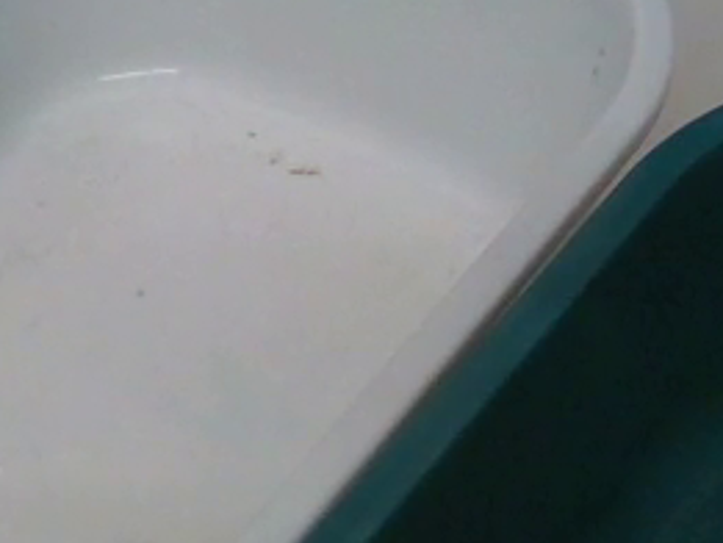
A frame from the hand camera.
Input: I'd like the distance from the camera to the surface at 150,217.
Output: Its depth is about 23.7cm.
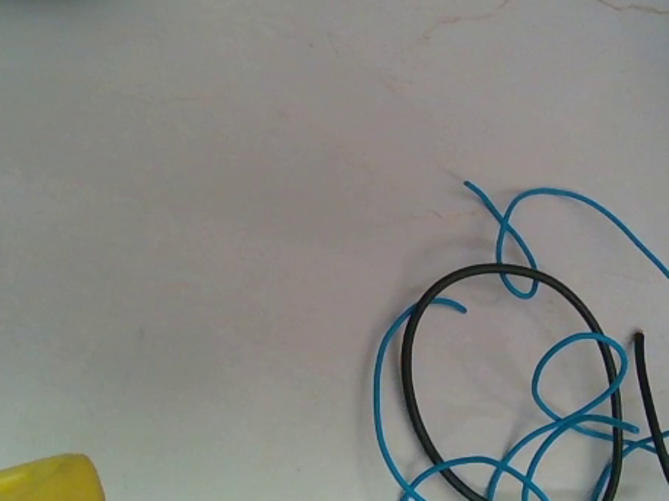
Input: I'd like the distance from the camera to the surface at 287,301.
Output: Its depth is about 17.2cm.
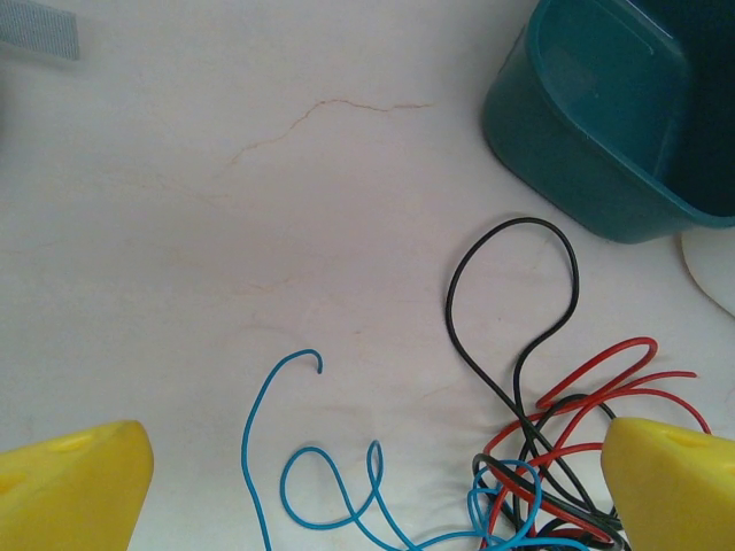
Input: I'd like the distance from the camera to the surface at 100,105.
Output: Its depth is about 20.8cm.
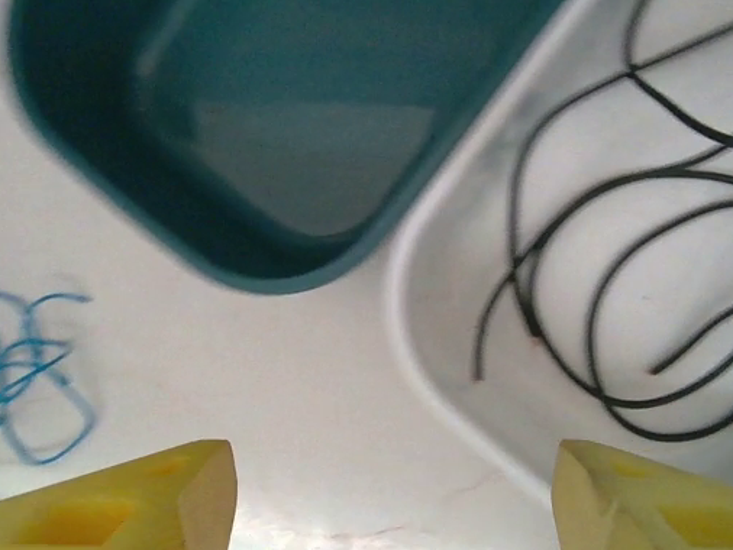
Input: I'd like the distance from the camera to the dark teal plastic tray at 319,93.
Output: Its depth is about 24.7cm.
